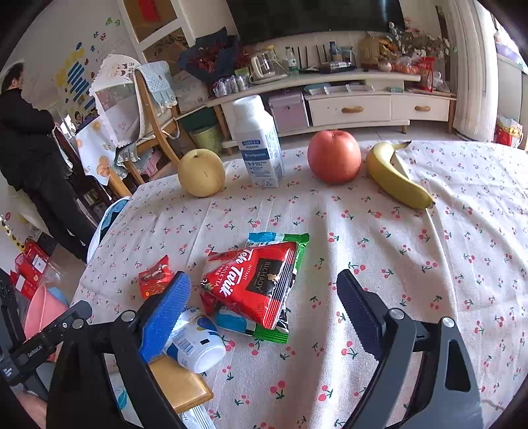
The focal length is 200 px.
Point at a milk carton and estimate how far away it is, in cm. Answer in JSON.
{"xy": [257, 142], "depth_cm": 25.3}
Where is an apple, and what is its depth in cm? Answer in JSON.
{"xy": [333, 155], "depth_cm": 24.1}
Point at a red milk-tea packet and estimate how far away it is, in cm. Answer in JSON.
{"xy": [254, 280], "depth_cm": 17.0}
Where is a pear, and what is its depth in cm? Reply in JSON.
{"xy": [201, 172], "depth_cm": 30.0}
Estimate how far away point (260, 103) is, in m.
0.232
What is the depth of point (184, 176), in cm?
30.5
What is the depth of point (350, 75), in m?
0.917
